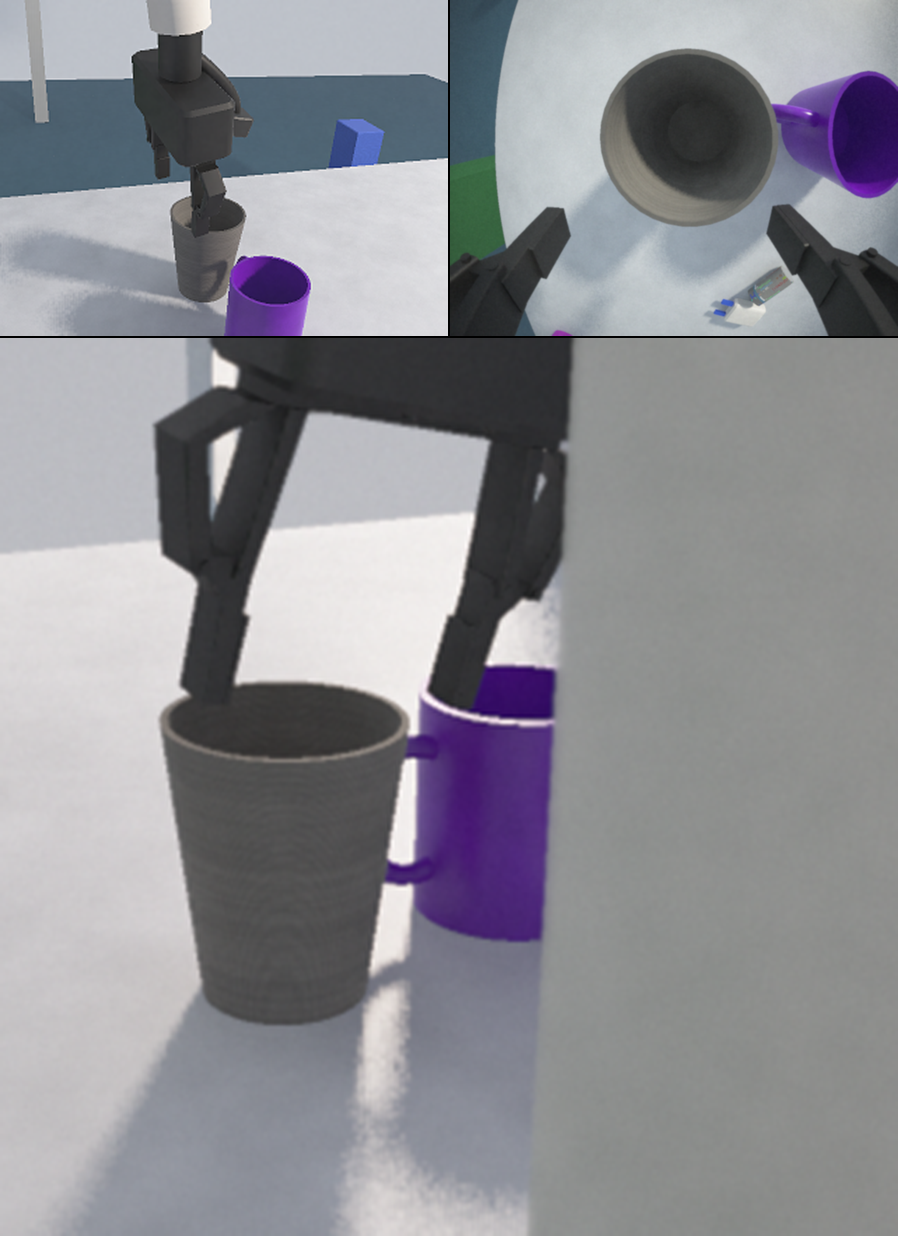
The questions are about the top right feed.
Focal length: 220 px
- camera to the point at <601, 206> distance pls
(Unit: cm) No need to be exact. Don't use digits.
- twenty-five centimetres
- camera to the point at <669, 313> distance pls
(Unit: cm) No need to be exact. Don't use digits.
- twenty-seven centimetres
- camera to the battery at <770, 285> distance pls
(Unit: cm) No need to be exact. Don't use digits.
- twenty-one centimetres
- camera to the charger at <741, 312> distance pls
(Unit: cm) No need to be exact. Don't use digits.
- twenty-three centimetres
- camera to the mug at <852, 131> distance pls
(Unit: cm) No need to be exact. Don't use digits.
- seventeen centimetres
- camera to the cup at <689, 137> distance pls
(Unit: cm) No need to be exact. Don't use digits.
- twenty-one centimetres
